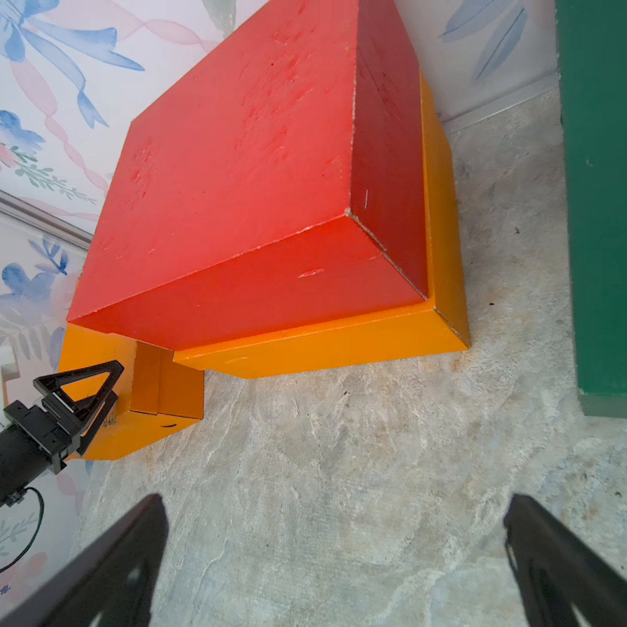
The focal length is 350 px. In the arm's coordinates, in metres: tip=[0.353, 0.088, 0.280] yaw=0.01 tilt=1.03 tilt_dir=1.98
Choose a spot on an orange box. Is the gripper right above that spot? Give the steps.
Orange box: at (428, 327)
Going straight down, the gripper lands at: (516, 502)
Offset right in the image ≈ -0.033 m
Offset up in the image ≈ 0.125 m
Image right, in the arm's axes = (cos(yaw), sin(yaw)) = (cos(0.01), sin(0.01)) = (1.000, 0.010)
Image up, in the arm's axes = (-sin(yaw), cos(yaw)) = (-0.010, 1.000)
Move = offset right × image right + offset up × image up = -0.033 × (1.000, 0.010) + 0.125 × (-0.010, 1.000) = (-0.034, 0.125) m
Goal = tip + move = (0.353, 0.088) + (-0.034, 0.125) = (0.319, 0.213) m
Length of the move = √((-0.034)² + 0.125²) = 0.130 m
Lined up (within 0.02 m)? 0.130 ≥ 0.02, so no
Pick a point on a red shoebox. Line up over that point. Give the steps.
Red shoebox: at (261, 227)
Going straight down, the gripper lands at: (516, 502)
Offset right in the image ≈ -0.079 m
Offset up in the image ≈ 0.141 m
Image right, in the arm's axes = (cos(yaw), sin(yaw)) = (cos(0.01), sin(0.01)) = (1.000, 0.010)
Image up, in the arm's axes = (-sin(yaw), cos(yaw)) = (-0.010, 1.000)
Move = offset right × image right + offset up × image up = -0.079 × (1.000, 0.010) + 0.141 × (-0.010, 1.000) = (-0.080, 0.140) m
Goal = tip + move = (0.353, 0.088) + (-0.080, 0.140) = (0.273, 0.228) m
Length of the move = √((-0.080)² + 0.140²) = 0.161 m
Lined up to begin with (within 0.02 m)? 0.161 ≥ 0.02, so no
